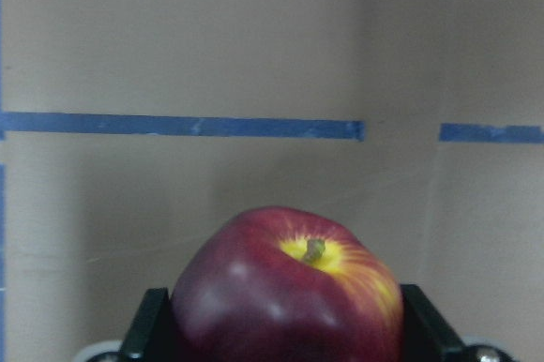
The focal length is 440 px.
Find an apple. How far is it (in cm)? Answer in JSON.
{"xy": [284, 292], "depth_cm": 13.1}
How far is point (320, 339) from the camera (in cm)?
12.5
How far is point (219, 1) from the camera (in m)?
0.225
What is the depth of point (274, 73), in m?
0.234
